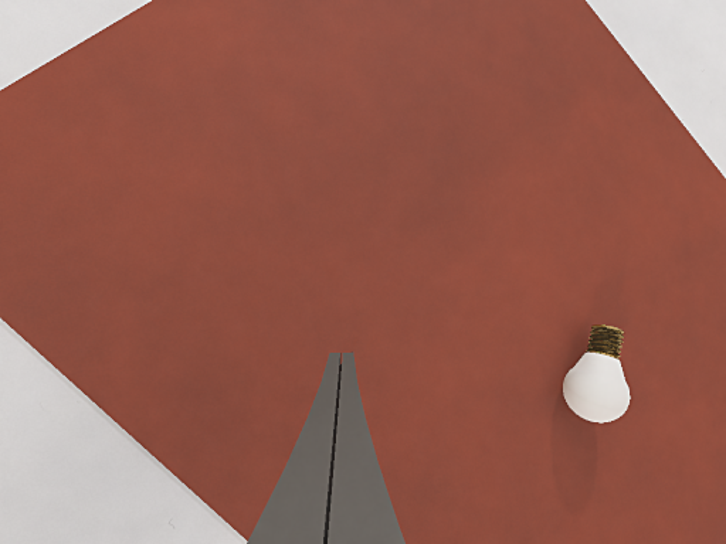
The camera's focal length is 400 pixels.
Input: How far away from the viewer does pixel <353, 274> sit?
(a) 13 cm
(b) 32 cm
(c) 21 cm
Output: c
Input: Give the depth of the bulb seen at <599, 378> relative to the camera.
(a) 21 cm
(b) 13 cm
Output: a
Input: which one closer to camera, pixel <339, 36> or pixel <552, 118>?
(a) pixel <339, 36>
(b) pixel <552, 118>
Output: a
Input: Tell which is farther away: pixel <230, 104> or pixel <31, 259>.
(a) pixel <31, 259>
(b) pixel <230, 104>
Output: b
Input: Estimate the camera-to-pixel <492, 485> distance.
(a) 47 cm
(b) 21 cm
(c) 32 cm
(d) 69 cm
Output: b
